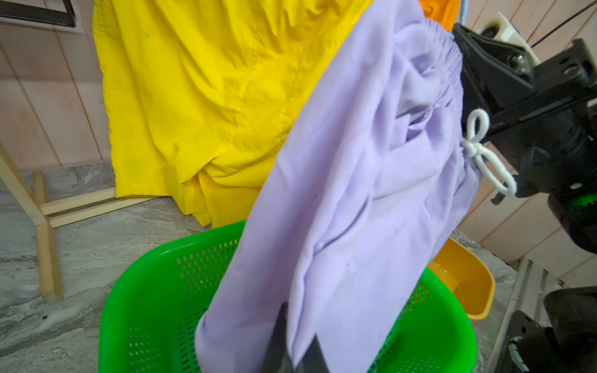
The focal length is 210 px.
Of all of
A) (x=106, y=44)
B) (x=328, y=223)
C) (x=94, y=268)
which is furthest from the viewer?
(x=106, y=44)

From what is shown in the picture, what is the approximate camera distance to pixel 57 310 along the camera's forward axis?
0.261 metres

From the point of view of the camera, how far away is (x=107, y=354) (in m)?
0.168

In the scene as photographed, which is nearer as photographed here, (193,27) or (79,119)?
(193,27)

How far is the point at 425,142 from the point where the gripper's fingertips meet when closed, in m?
0.099

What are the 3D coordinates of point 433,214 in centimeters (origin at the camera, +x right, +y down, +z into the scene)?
(9.3, 1.4, 13.8)

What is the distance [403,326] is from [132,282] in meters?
0.363

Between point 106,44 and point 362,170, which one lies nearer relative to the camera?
point 362,170

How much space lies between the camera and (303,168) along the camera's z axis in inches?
3.38

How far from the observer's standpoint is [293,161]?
3.36 inches

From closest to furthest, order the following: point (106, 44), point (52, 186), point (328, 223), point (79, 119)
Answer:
1. point (328, 223)
2. point (106, 44)
3. point (52, 186)
4. point (79, 119)

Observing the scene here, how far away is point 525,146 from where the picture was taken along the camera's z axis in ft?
0.637

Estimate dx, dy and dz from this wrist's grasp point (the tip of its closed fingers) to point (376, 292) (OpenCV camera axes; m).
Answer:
(0.045, 0.001, 0.018)

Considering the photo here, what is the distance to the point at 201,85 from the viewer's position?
35.1 centimetres

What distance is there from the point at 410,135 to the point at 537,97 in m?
0.147

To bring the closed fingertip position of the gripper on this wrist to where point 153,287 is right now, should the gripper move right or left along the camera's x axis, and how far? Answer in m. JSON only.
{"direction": "left", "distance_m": 0.159}

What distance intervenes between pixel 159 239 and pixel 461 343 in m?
0.447

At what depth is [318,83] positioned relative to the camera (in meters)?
0.083

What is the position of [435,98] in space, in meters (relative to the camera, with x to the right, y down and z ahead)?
(0.073, -0.044, 0.107)

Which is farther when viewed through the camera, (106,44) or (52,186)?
(52,186)

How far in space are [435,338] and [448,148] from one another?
264 mm

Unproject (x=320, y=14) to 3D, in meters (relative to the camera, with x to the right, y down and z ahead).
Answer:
(0.035, -0.216, 0.272)

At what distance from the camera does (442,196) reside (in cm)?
14.0

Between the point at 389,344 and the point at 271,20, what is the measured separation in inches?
18.55

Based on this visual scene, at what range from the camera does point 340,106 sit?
0.081m

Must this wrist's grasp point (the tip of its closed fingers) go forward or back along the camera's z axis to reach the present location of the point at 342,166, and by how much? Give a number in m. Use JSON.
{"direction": "back", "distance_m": 0.020}

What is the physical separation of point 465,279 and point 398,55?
48.9cm
